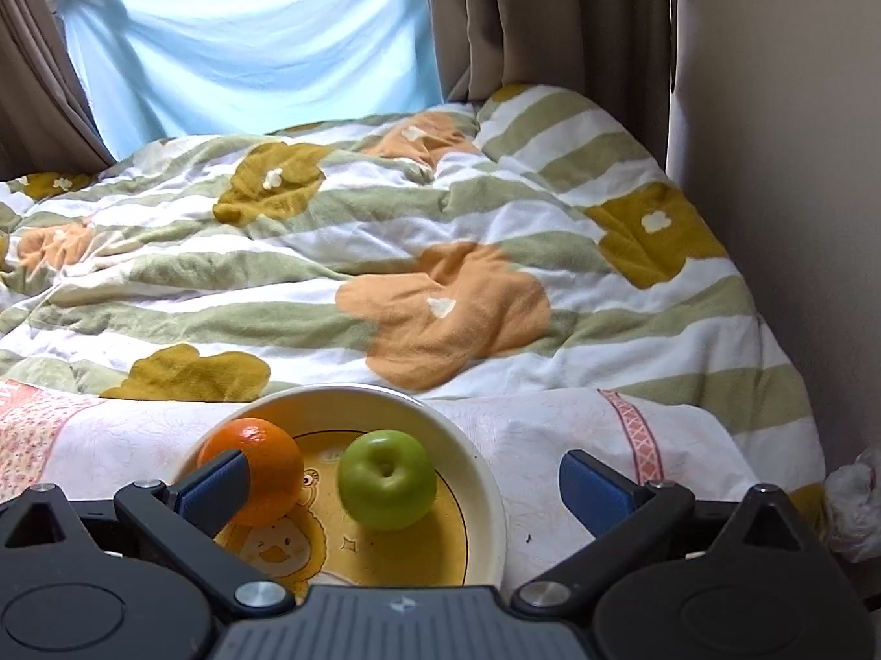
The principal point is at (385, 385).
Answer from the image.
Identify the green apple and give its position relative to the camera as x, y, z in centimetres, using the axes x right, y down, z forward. [-0.7, 6.8, 23.6]
